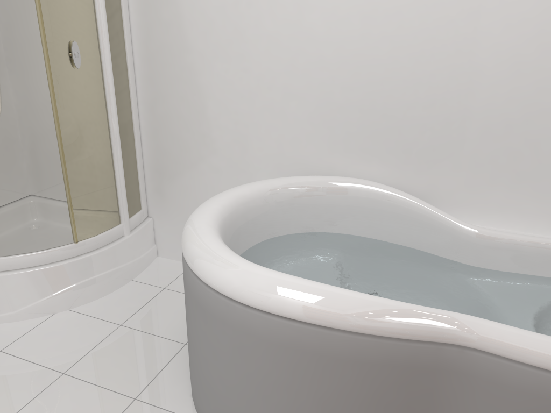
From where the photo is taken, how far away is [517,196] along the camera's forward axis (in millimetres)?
1868

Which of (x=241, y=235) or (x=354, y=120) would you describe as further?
(x=354, y=120)

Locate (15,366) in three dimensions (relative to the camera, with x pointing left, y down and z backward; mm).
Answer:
(1009, 622, -1855)

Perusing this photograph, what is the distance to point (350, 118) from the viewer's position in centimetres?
201

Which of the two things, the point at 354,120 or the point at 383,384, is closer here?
the point at 383,384

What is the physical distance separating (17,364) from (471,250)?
1.79m

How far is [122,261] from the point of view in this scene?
239cm

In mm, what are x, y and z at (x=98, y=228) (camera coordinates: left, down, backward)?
(833, 103, -2248)

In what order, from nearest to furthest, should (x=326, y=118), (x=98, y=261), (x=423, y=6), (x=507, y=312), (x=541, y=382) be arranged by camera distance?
(x=541, y=382) < (x=507, y=312) < (x=423, y=6) < (x=326, y=118) < (x=98, y=261)

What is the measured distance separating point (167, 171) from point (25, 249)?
872 millimetres

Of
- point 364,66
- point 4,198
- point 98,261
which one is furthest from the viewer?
point 4,198

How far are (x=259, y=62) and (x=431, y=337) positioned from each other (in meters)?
1.39

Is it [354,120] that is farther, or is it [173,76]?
[173,76]

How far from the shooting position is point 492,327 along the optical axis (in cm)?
119

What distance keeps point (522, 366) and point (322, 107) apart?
1.27 metres

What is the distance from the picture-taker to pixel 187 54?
2203 mm

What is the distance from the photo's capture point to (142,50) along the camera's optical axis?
229cm

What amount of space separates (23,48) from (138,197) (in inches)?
39.8

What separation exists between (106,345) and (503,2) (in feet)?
6.56

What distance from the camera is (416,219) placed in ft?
6.10

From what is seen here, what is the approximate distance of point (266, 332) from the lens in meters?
1.23

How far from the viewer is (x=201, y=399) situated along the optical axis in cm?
156

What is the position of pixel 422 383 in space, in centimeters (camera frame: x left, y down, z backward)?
(-38, 46, -124)
